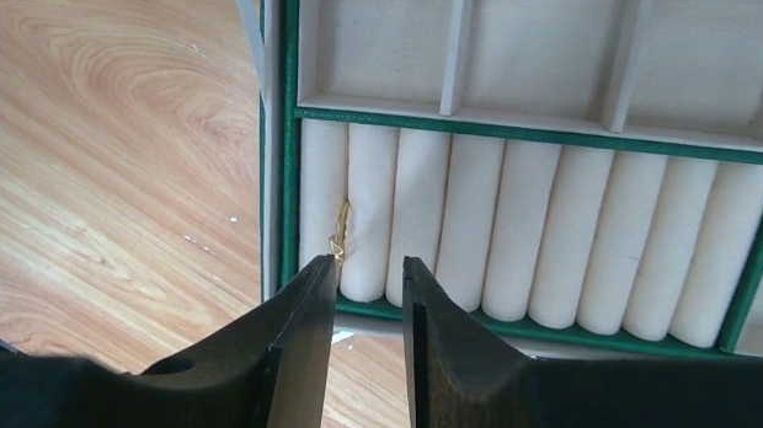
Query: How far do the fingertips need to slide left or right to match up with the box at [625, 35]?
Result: Probably 0.073 m right.
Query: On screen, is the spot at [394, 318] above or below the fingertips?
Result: The spot at [394, 318] appears below the fingertips in the picture.
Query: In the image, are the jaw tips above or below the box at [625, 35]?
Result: In the image, the jaw tips are below the box at [625, 35].
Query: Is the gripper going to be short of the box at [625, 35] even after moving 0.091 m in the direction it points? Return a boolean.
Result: false
